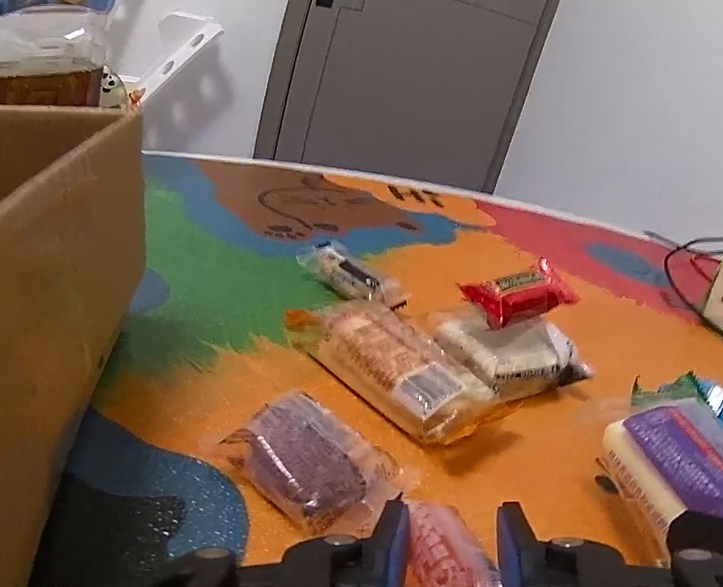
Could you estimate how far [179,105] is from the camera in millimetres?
1791

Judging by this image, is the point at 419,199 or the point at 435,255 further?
the point at 419,199

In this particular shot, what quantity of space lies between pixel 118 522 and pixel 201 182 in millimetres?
346

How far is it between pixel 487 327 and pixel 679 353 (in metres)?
0.195

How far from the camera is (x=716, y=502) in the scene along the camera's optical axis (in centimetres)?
16.0

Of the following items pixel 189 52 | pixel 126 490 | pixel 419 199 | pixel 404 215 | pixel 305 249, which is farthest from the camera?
pixel 189 52

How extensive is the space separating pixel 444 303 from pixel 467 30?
1758 mm

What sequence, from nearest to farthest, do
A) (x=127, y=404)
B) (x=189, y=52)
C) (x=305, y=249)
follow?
1. (x=127, y=404)
2. (x=305, y=249)
3. (x=189, y=52)

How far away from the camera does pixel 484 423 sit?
0.257 meters

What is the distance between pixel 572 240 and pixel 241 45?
5.001 ft

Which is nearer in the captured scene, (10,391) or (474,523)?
(10,391)

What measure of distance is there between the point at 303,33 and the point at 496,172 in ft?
2.862

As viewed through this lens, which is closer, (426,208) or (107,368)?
(107,368)

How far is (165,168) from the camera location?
0.490 m

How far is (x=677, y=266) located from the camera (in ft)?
1.898

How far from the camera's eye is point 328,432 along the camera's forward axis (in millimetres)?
198

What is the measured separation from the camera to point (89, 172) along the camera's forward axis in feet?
0.554

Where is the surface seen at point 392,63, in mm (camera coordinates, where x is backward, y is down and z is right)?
(-1856, -776, 81)

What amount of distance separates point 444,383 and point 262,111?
5.856 feet

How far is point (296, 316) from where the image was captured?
10.90 inches

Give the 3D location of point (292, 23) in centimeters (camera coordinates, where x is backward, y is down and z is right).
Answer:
(-173.6, -86.9, -24.4)

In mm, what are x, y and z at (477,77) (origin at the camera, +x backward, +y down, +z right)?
(-1922, -766, 376)

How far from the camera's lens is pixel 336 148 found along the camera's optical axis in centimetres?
197.2
